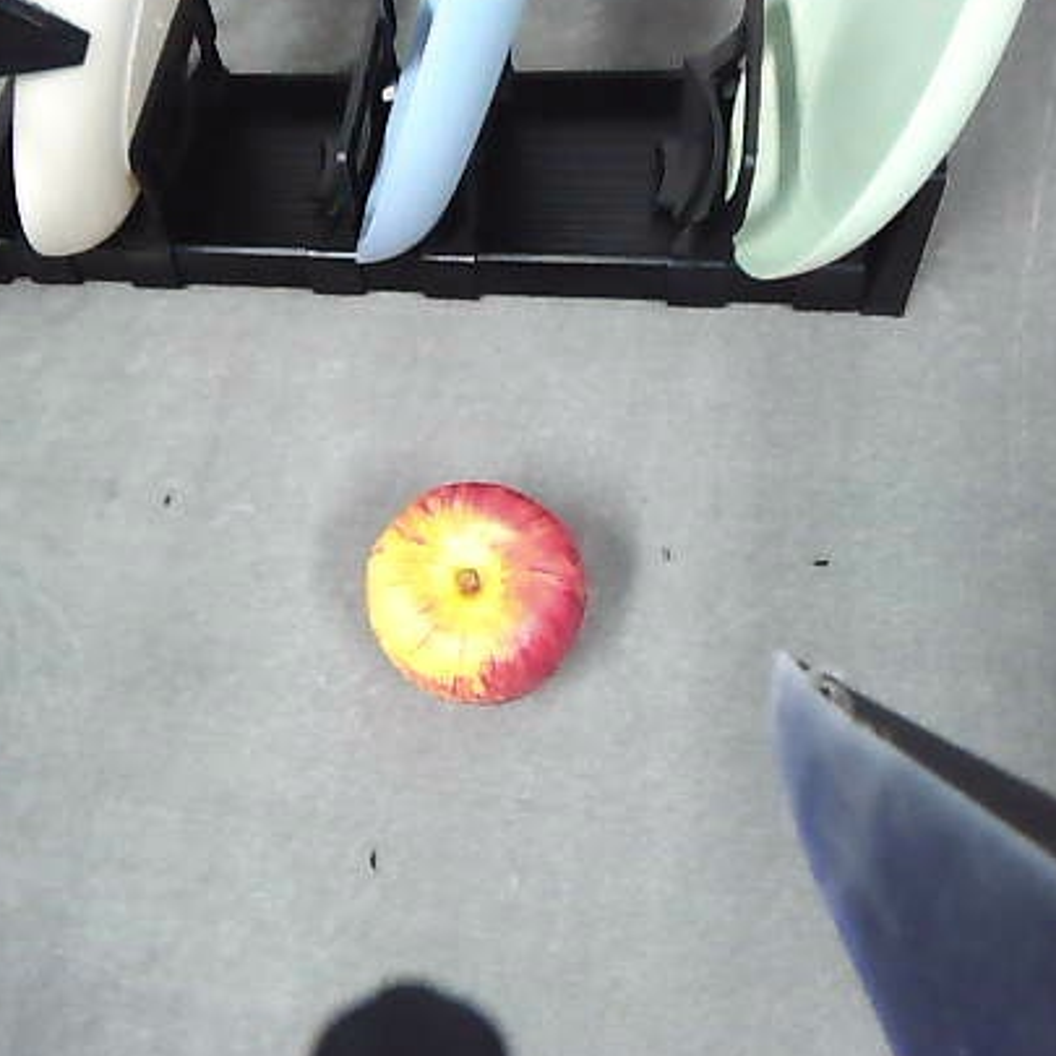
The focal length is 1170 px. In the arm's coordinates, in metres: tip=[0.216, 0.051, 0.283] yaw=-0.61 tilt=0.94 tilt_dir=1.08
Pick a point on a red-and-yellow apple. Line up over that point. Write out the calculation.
Red-and-yellow apple: pixel (475, 585)
Going straight down, the gripper lands at: (521, 1015)
Offset right in the image: about -0.005 m
Offset up in the image: about 0.114 m
Image right, in the arm's axes = (cos(yaw), sin(yaw)) = (cos(-0.61), sin(-0.61)) = (0.820, -0.573)
Image up, in the arm's axes = (-sin(yaw), cos(yaw)) = (0.573, 0.820)
Move = offset right * image right + offset up * image up = -0.005 * (0.820, -0.573) + 0.114 * (0.573, 0.820) = (0.061, 0.096) m
Goal = tip + move = (0.216, 0.051) + (0.061, 0.096) = (0.277, 0.147) m
Length of the move = sqrt(0.061^2 + 0.096^2) = 0.114 m
Already lined up (within 0.02 m)? 0.114 >= 0.02, so no
